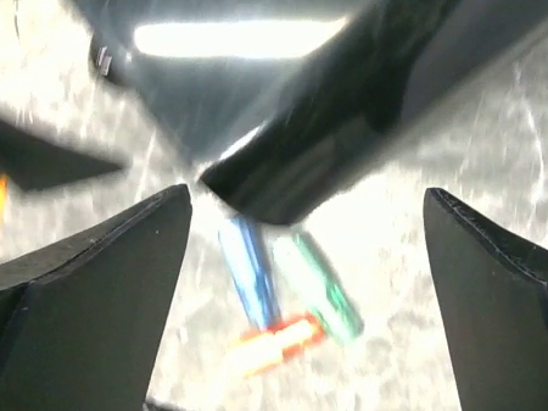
| end effector tip to the orange-capped marker at x=261, y=350 distance (cm) | 26 |
